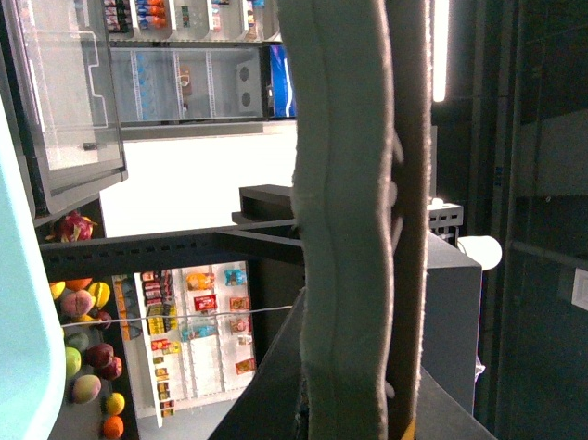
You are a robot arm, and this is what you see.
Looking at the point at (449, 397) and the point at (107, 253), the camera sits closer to the point at (449, 397).
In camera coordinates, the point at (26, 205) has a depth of 7.7 inches.
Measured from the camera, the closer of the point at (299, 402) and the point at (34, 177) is the point at (299, 402).
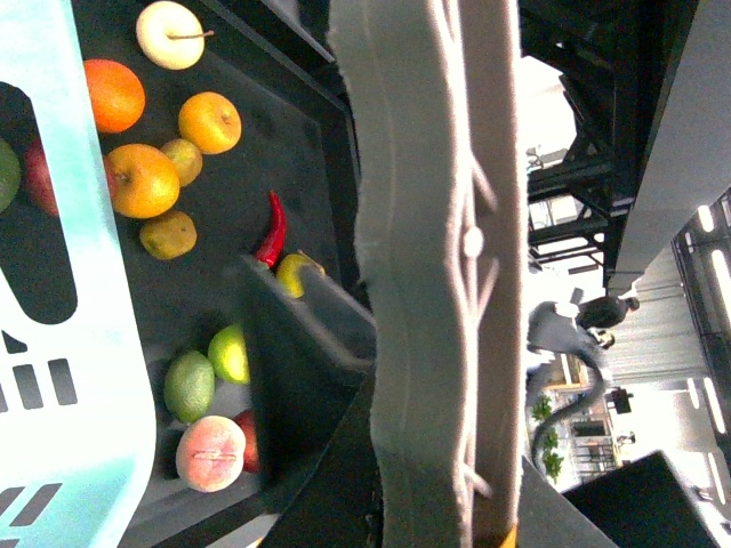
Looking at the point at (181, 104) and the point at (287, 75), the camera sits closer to the point at (181, 104).
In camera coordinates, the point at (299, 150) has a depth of 35.4 inches.
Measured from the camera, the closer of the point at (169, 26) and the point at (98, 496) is the point at (98, 496).
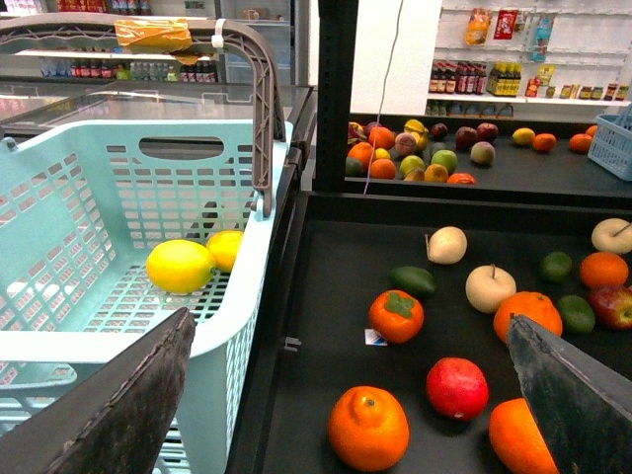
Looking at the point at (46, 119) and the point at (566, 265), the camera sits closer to the point at (566, 265).
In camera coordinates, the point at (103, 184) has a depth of 19.6 inches.
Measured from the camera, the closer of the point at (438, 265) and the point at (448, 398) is the point at (448, 398).
